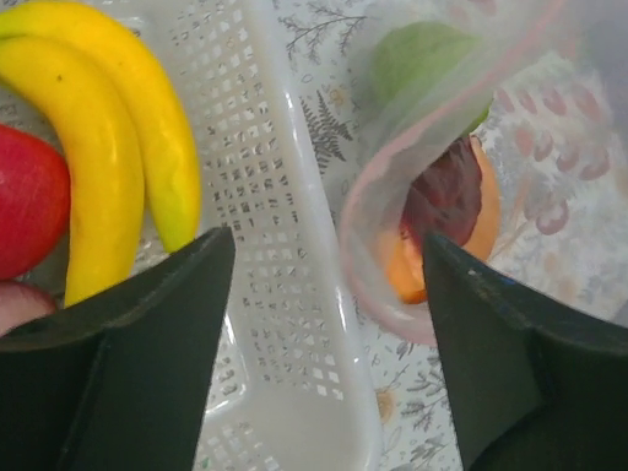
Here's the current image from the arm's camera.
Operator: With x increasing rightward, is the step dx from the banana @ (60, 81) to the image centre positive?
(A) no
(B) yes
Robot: B
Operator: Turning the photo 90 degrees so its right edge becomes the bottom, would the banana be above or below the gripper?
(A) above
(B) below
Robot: A
